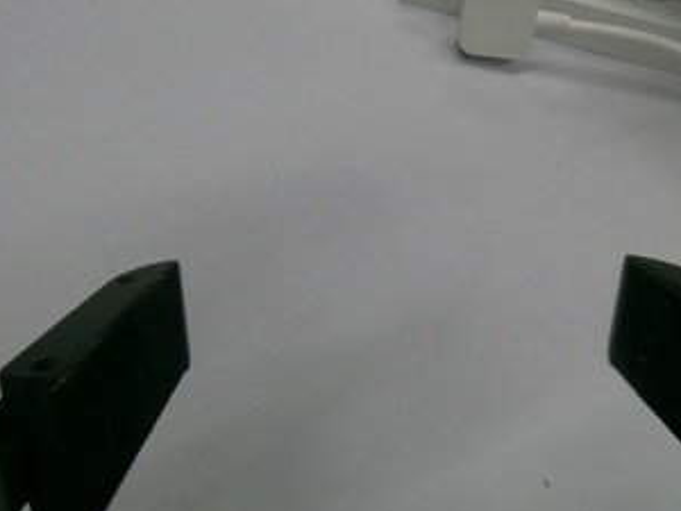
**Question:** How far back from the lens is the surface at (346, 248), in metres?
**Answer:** 0.180 metres

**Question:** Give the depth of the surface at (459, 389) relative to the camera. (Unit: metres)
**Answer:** 0.153 metres

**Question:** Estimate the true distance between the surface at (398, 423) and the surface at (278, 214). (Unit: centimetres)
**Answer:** 8.6 centimetres

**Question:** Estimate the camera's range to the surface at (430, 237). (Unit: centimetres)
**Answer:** 18.6 centimetres

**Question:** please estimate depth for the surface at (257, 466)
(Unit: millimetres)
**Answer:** 135 millimetres

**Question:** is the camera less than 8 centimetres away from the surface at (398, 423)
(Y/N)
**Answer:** N

